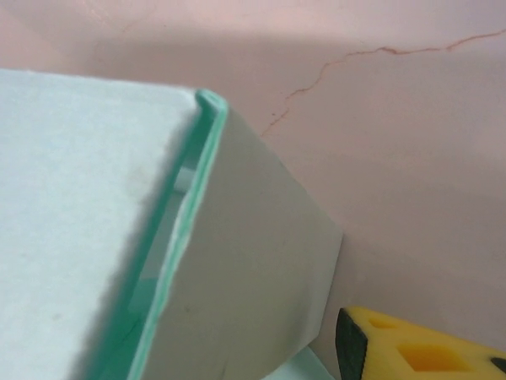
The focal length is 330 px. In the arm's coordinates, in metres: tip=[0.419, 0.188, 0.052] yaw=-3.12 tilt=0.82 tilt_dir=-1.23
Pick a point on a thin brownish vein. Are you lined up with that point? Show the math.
Thin brownish vein: pixel (449, 46)
Spot straight below the gripper: (262, 321)
Offset right in the image: about 0.068 m
Offset up in the image: about 0.105 m
Image right, in the arm's axes = (cos(yaw), sin(yaw)) = (cos(-3.12), sin(-3.12)) = (-1.000, -0.022)
Image up, in the arm's axes = (-sin(yaw), cos(yaw)) = (0.022, -1.000)
Move = offset right * image right + offset up * image up = 0.068 * (-1.000, -0.022) + 0.105 * (0.022, -1.000) = (-0.066, -0.106) m
Goal = tip + move = (0.419, 0.188) + (-0.066, -0.106) = (0.353, 0.082) m
Distance to move = sqrt((-0.066)^2 + (-0.106)^2) = 0.125 m
Lined up (within 0.02 m)? 0.125 >= 0.02, so no
